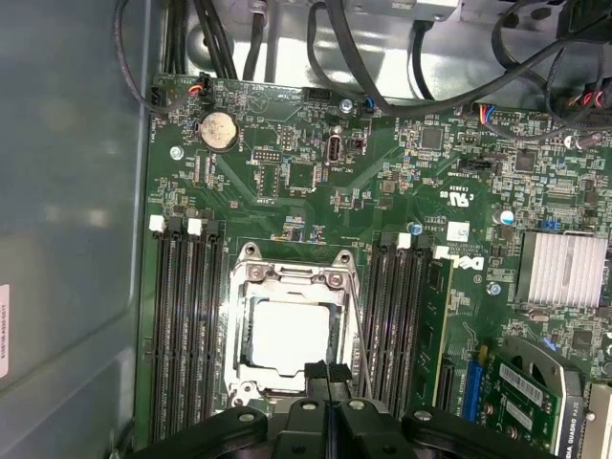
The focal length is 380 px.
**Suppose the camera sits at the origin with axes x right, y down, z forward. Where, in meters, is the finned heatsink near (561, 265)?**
(0.151, 0.018, 0.221)

